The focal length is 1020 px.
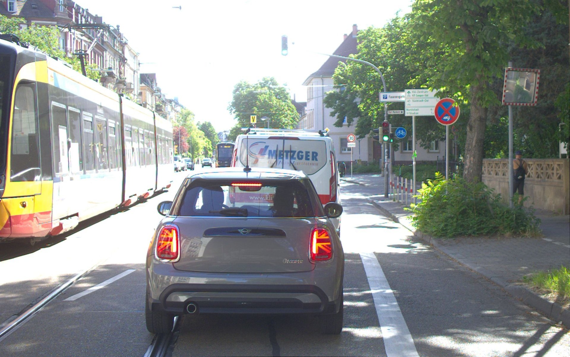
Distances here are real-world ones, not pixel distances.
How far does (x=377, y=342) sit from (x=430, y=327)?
1.00 m

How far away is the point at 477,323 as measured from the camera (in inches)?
396

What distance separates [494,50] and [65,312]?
42.4ft

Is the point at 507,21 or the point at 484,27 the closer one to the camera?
the point at 484,27

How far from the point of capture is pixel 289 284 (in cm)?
825

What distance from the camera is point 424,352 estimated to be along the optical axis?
327 inches

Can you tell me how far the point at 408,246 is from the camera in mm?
18896

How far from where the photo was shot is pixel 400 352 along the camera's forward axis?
8.18 m

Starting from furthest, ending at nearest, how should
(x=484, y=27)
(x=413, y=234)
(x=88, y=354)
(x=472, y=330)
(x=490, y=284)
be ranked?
(x=413, y=234)
(x=484, y=27)
(x=490, y=284)
(x=472, y=330)
(x=88, y=354)

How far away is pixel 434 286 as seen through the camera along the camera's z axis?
13.0m

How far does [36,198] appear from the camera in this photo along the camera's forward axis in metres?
16.1

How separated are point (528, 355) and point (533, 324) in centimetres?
166

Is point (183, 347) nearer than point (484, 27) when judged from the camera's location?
Yes

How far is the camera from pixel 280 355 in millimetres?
8063

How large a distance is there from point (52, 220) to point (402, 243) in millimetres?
6747

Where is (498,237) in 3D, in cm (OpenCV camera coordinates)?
(414, 119, 1957)

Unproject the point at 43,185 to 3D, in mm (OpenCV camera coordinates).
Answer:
(-3851, 172, 16365)

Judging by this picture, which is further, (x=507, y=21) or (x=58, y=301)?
(x=507, y=21)

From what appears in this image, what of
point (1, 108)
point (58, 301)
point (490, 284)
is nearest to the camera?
point (58, 301)

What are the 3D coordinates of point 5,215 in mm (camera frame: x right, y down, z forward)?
(-4174, 612, 15312)

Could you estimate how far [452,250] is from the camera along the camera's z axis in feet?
60.9

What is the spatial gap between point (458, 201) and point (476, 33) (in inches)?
138

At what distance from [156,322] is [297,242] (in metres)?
1.36
